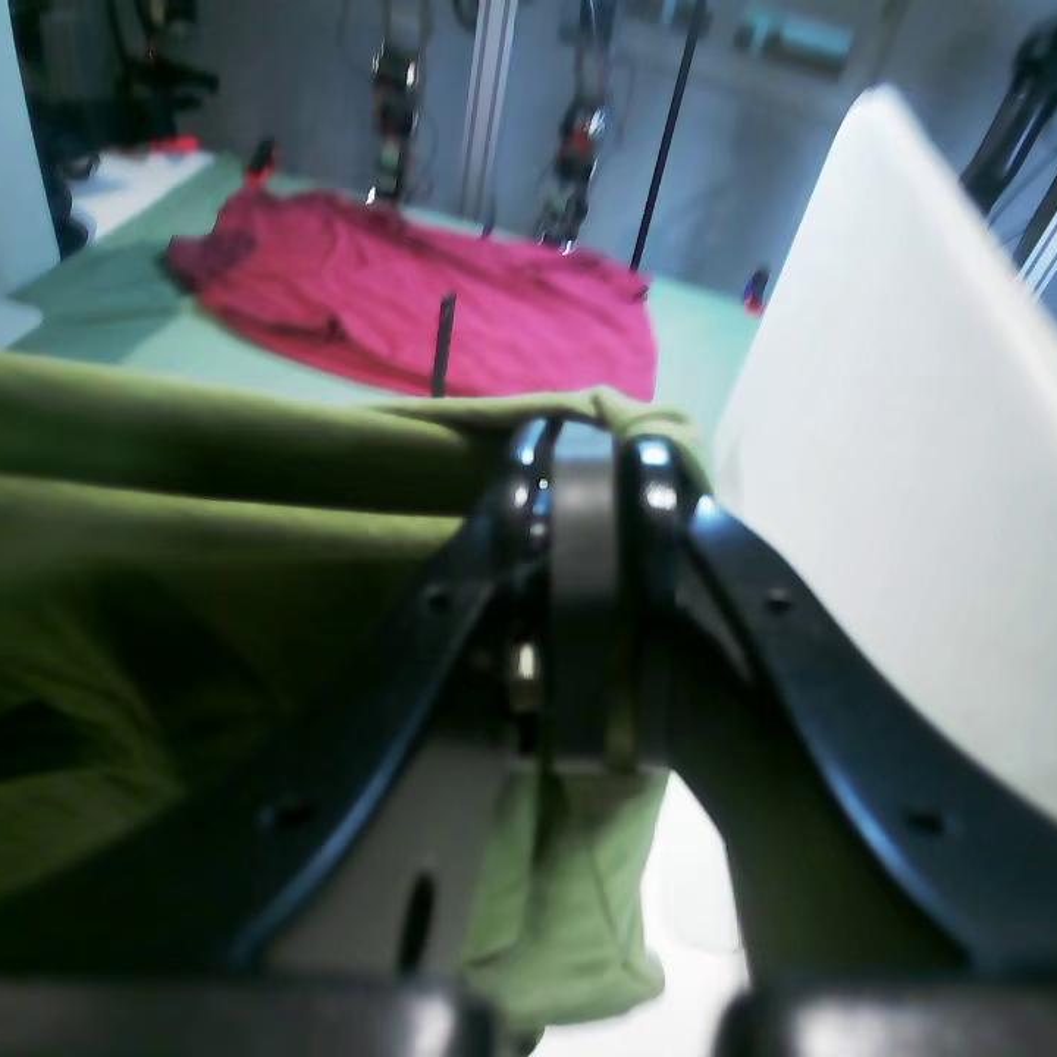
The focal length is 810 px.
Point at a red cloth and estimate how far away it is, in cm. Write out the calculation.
Location: (326, 276)
Edge pixels: (171, 249), (655, 358)
Span in pixels = √((655 − 171)² + (358 − 249)²) = 496 px
True span ≈ 70.3 cm
Depth = focal length × true span / span in pixels = 810 × 70.3 / 496 = 114.8 cm
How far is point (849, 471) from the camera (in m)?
0.619
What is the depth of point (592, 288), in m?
1.352
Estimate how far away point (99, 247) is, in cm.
109.7
